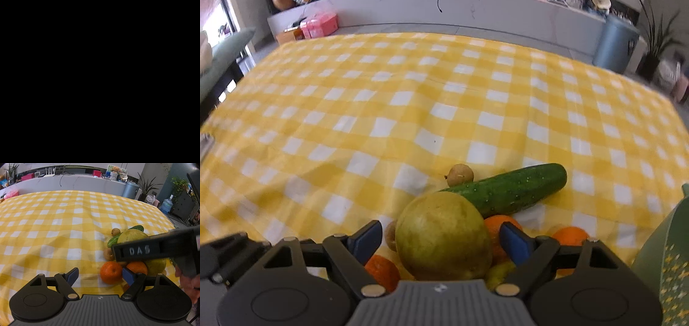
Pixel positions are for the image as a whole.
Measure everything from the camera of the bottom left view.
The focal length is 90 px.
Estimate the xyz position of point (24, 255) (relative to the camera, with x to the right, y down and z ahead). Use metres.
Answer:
(-0.167, 0.020, 0.154)

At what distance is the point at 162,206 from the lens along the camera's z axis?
74.05 inches

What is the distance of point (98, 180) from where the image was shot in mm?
1286

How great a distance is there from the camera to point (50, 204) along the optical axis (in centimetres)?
30.3

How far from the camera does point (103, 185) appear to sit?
1369mm

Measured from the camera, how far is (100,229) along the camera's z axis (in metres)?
0.266

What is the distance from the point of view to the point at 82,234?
0.232 metres

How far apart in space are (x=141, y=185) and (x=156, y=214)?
1710 mm

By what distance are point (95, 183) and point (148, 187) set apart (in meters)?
1.146

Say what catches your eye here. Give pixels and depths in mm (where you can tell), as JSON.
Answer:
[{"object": "grey counter", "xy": [75, 183], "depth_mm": 1250}, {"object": "orange", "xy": [111, 272], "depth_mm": 154}, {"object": "yellow checked cloth", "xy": [62, 223], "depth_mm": 246}, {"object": "water bottle", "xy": [166, 205]}, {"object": "metal bin", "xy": [130, 191], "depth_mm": 1326}]

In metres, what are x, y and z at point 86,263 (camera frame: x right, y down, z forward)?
(-0.028, 0.035, 0.187)

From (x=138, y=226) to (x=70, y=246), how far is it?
20.5 cm

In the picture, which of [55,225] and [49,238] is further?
[55,225]

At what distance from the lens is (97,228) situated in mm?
257

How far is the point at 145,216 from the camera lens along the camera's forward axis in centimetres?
41.0

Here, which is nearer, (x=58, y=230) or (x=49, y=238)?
(x=49, y=238)

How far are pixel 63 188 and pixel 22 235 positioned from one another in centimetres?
148.9

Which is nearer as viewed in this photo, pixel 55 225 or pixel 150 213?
pixel 55 225
